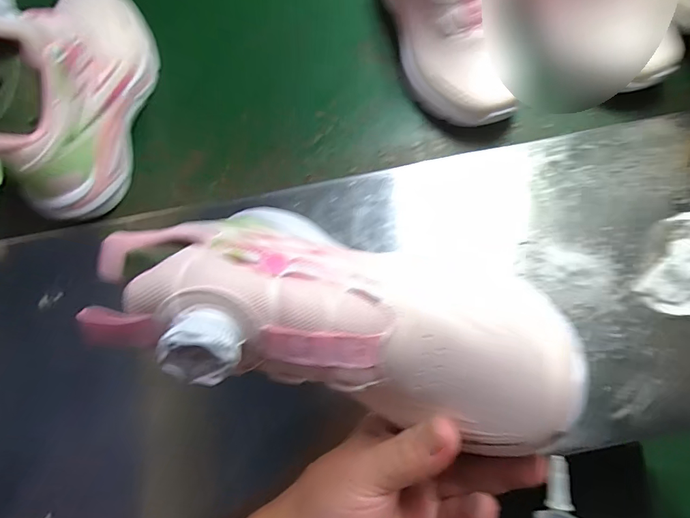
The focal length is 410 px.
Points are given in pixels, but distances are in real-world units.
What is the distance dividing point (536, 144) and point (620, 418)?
8.65 inches

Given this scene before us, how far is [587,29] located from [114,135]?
426 millimetres

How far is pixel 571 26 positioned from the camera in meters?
0.340

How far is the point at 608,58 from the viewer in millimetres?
343

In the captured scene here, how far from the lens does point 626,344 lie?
0.956 ft

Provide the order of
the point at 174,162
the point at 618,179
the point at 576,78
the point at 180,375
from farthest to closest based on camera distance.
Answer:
the point at 174,162 > the point at 576,78 > the point at 618,179 > the point at 180,375

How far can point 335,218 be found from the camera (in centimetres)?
33.4

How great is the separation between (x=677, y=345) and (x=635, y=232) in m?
0.087

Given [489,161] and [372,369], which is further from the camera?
[489,161]

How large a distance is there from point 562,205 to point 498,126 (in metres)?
0.103

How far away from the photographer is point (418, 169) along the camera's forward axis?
0.349 m

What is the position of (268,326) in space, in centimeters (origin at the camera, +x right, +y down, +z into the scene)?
(-3.0, 2.7, 16.7)

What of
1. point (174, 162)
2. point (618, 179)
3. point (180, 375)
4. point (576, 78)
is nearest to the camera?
point (180, 375)

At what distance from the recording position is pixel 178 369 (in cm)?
16.3

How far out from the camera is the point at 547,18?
1.124 feet

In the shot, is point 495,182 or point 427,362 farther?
point 495,182

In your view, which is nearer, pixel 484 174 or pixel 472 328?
pixel 472 328

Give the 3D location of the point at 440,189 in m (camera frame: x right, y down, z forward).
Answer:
(0.082, -0.060, 0.345)

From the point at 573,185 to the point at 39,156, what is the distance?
16.17 inches

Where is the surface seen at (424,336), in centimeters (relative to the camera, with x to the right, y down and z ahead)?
(3.3, 3.2, 17.1)

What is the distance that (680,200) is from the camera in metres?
0.315

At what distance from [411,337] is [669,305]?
0.246 meters

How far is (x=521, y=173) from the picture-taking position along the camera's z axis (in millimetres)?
339
